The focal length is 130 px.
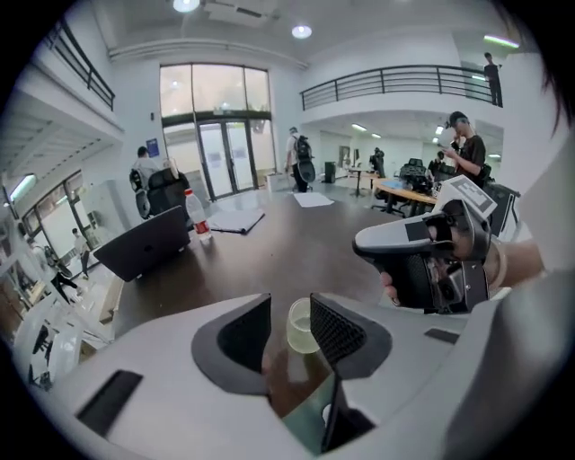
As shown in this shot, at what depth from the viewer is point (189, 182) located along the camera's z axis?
298.9cm

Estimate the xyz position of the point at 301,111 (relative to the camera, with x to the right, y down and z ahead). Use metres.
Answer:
(0.429, -4.341, 4.143)

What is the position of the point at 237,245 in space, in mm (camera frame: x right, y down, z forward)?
(-199, 66, 497)

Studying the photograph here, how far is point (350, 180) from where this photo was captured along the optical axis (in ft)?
16.044

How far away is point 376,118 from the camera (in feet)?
10.079

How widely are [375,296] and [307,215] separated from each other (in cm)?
49.0

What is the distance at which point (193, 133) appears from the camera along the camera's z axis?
273.6 centimetres

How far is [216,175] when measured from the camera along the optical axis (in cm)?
355.6

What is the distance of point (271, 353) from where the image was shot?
19.6cm

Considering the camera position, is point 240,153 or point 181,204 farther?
point 240,153

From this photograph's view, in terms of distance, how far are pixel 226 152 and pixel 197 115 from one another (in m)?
1.350

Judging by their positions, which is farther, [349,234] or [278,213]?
[278,213]

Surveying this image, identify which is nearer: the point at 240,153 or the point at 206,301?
the point at 206,301

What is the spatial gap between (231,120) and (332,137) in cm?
412.7

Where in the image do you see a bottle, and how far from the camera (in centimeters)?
(195, 214), 48.6 centimeters

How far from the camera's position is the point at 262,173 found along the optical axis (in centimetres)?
443.7

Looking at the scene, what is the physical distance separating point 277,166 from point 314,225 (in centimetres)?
458.0

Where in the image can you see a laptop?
(145, 245)

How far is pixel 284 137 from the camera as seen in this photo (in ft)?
13.663
